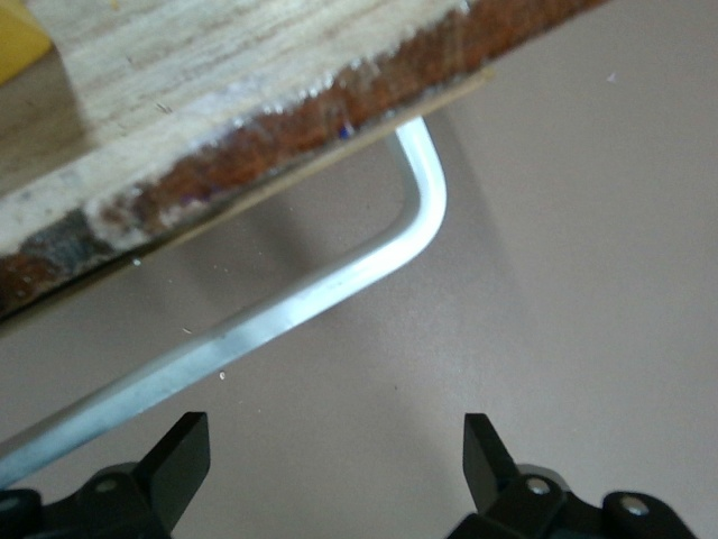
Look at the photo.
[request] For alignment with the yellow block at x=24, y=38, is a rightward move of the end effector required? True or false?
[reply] False.
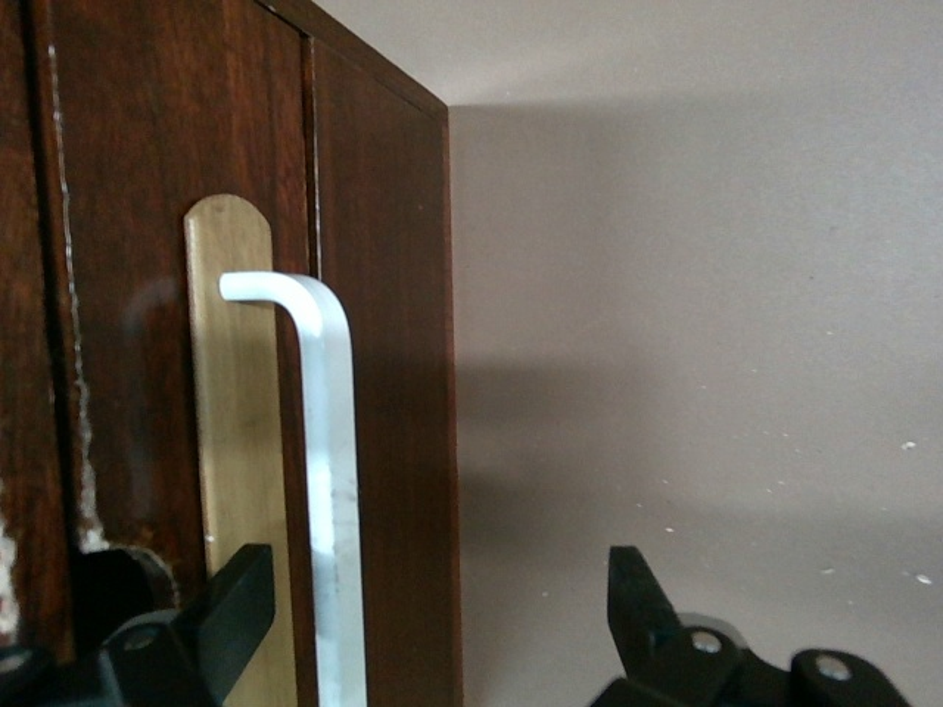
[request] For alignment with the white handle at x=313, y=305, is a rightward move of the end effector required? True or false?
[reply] False.
